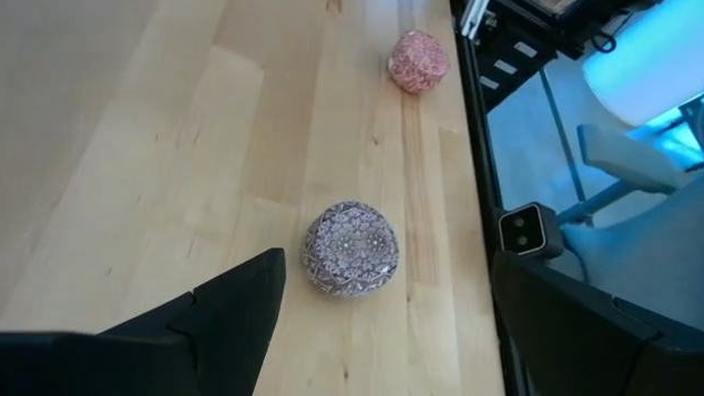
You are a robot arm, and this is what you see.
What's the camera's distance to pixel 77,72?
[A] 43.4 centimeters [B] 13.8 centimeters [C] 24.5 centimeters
[C] 24.5 centimeters
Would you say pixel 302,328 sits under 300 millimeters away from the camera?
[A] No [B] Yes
[B] Yes
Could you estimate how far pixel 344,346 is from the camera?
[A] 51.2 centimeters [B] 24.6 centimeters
[B] 24.6 centimeters
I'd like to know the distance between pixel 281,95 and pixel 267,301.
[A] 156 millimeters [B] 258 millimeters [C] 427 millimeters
[B] 258 millimeters
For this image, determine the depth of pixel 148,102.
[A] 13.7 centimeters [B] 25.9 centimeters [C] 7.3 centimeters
[B] 25.9 centimeters
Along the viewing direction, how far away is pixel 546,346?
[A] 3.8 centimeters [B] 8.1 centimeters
[B] 8.1 centimeters
